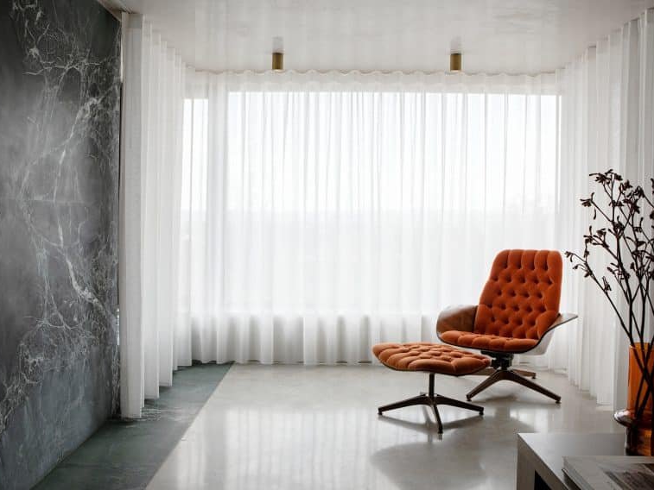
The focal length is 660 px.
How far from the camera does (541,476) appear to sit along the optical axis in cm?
208

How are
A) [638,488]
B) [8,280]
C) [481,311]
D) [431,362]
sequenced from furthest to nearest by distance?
[481,311], [431,362], [8,280], [638,488]

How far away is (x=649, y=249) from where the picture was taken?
13.9ft

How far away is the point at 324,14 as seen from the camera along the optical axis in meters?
4.29

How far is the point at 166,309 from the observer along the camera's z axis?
5084mm

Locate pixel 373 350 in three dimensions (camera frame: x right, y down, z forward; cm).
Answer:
(31, 70, 437)

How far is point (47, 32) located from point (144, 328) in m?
2.14

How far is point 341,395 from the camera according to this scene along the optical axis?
15.8 ft

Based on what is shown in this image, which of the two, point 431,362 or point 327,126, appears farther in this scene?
point 327,126

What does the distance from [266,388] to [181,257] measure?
145 cm

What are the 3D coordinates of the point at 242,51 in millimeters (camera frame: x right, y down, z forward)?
(-662, -1519, 5192)

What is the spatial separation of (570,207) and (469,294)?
45.1 inches

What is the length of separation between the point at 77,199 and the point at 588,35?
3615 millimetres

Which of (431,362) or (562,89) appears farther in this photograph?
(562,89)

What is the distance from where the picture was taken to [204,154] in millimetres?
5839

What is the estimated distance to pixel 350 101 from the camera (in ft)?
19.2

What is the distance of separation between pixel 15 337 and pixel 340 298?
335 cm

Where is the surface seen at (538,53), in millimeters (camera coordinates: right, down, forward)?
(1652, -1501, 5124)

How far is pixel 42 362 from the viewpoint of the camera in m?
3.17

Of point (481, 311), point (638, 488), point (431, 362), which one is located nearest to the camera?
point (638, 488)

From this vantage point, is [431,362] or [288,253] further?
[288,253]

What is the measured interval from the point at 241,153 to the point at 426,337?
2.31m

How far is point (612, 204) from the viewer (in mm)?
2099
